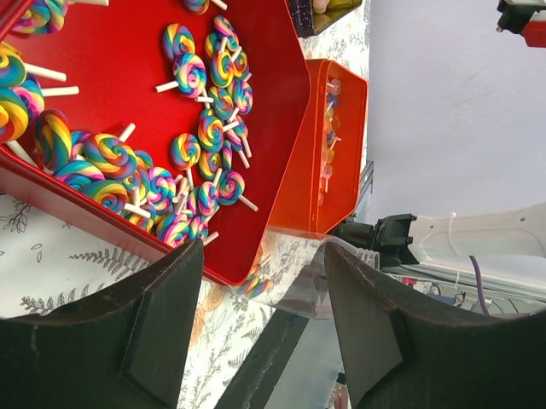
Aligning the TCP with the red tray located at column 107, row 47 requires a shift to the left.
The approach depth from the fingertips to the red tray located at column 107, row 47 is about 9 centimeters.
